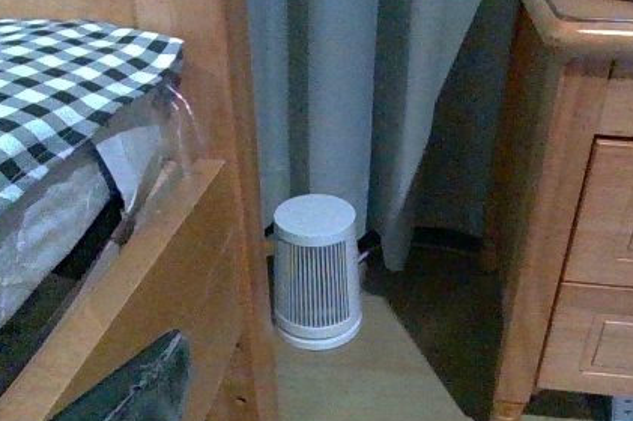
- Is the black-and-white checked cover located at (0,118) on the gripper's right or left side? Format: JSON
- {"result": "left"}
- Along the line the hand is pointing, how far ahead of the fingertips does the black-and-white checked cover lie, in centimeters? Format: JSON
- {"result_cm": 17.5}
